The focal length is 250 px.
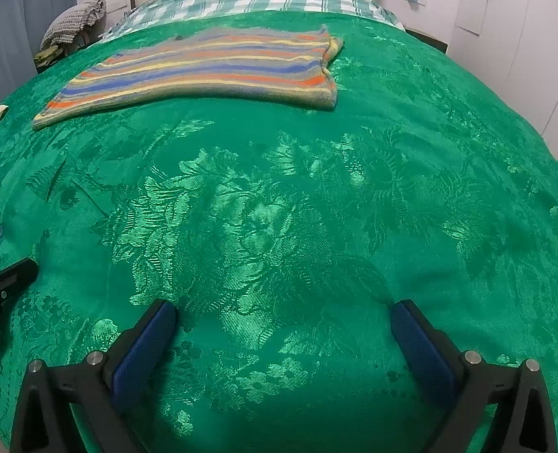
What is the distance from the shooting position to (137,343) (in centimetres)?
6.8

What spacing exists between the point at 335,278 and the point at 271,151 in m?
0.081

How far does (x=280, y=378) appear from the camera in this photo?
0.080m

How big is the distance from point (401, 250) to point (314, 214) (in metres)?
0.046

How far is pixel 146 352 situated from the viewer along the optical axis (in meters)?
0.071

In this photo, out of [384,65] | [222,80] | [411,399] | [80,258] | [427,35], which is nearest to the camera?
[411,399]

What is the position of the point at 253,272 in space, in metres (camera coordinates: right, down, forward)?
(-0.011, 0.019, 0.103)

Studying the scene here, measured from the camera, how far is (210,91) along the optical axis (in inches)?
7.13

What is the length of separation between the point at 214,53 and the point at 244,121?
0.180 metres

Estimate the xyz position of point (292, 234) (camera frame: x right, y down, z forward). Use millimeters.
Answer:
(6, 4, 113)

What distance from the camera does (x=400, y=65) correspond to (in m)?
0.266

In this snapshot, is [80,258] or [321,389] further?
[80,258]

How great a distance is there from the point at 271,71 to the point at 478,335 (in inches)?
9.89

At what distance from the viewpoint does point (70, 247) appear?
0.338ft

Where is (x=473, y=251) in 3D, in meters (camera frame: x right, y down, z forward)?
(0.108, 0.013, 0.110)

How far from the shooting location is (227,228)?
0.114 meters

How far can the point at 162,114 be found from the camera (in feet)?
0.563

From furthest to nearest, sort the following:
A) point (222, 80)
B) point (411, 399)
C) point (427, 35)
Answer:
point (427, 35)
point (222, 80)
point (411, 399)

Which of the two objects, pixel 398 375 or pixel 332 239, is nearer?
pixel 398 375

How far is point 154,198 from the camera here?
0.122 meters

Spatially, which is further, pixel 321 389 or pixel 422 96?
pixel 422 96

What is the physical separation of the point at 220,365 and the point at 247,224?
6.3 centimetres

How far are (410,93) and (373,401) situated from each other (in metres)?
0.258
